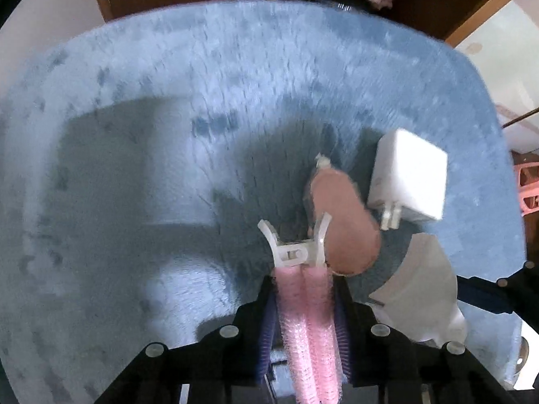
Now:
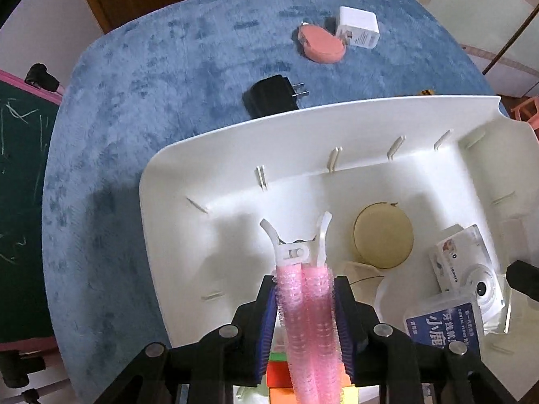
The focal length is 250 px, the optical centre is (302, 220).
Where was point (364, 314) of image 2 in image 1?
on the gripper
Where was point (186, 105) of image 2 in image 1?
[123, 306]
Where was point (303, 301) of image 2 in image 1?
moved
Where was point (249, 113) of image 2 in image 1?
hidden
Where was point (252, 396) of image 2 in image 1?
out of view
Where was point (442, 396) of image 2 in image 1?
on the gripper
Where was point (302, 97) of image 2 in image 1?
hidden
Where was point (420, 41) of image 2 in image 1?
[476, 185]
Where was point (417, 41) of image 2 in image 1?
[473, 186]
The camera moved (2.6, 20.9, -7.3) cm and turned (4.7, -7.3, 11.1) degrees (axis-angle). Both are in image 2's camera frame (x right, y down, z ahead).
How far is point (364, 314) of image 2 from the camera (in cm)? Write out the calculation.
Same point in image 1: it moves with the camera, so can't triangulate
Estimated depth: about 8.6 cm
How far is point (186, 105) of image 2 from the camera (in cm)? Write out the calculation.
Same point in image 1: (123, 306)
Lens distortion: too large to triangulate
Estimated depth: about 21.3 cm
